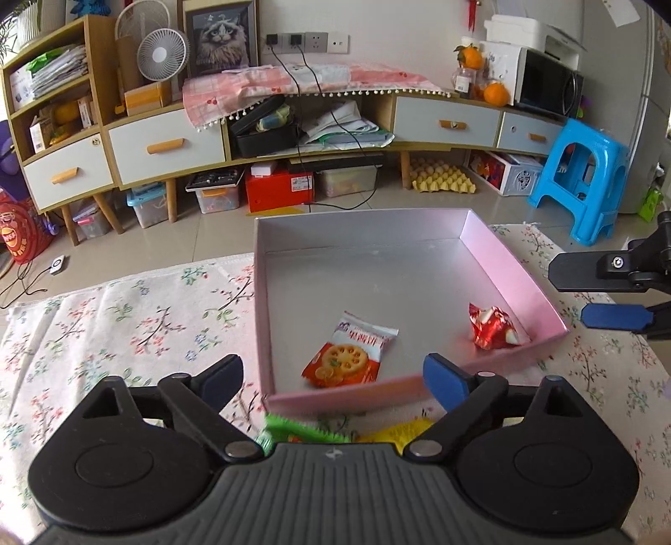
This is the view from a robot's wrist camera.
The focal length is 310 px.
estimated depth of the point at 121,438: 53 mm
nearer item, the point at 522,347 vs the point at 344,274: the point at 522,347
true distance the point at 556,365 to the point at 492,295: 101 mm
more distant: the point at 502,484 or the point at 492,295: the point at 492,295
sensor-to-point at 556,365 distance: 230 mm
